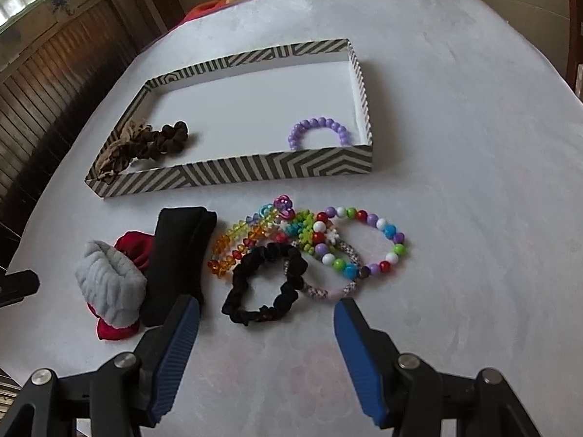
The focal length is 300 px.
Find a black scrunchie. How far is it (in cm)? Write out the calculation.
Pixel: (272, 252)
Opposite edges: (255, 320), (279, 243)
Apparent size = sqrt((279 - 255)^2 + (320 - 243)^2) = 81 px
True size: about 6.0 cm
Distance = focal length * true size / apparent size = 300 * 6.0 / 81 = 22.2 cm
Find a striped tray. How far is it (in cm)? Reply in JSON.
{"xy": [351, 160], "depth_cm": 24.4}
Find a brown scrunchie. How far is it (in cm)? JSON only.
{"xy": [140, 142], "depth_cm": 33.3}
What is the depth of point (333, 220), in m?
0.244
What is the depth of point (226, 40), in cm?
47.4
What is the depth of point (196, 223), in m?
0.255
